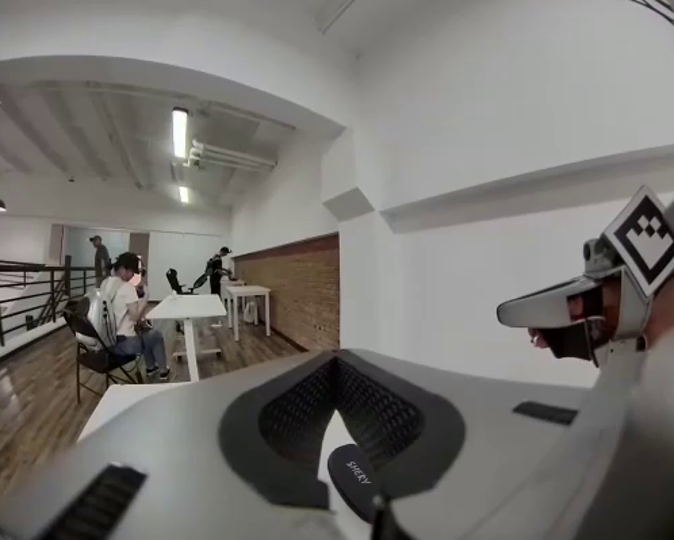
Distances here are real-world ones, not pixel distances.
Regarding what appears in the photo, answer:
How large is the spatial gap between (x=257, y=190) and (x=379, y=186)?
2660 mm

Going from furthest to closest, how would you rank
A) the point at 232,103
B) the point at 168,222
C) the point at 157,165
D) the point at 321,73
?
the point at 168,222 → the point at 157,165 → the point at 321,73 → the point at 232,103

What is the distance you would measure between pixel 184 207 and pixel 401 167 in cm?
483.5

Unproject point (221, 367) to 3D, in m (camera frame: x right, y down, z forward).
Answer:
(-1.124, 0.991, 1.755)

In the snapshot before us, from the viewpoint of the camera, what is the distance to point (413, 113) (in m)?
1.011

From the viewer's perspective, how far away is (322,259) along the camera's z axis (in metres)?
2.020

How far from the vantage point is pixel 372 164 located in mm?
1244

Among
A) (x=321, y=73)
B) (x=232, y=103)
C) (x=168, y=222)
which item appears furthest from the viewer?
(x=168, y=222)

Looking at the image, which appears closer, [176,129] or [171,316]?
[171,316]

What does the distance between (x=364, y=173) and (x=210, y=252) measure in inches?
174.33

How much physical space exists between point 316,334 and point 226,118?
2.783 m

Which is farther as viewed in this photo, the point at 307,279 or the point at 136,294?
the point at 307,279

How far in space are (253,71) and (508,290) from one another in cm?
178.6

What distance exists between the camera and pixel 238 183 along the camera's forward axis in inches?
140.87

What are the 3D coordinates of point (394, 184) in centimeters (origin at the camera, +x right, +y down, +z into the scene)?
(35.9, -51.8, 117.3)

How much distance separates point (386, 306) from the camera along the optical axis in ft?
4.213

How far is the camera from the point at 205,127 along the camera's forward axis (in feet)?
6.580

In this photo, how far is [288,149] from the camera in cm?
236.8

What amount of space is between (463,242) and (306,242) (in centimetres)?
159.2

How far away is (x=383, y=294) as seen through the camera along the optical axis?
4.166 feet

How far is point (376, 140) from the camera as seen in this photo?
123.3cm

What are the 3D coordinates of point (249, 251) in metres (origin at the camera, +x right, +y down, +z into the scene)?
(-1.517, -0.320, 3.344)

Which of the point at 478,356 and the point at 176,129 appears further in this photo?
the point at 176,129
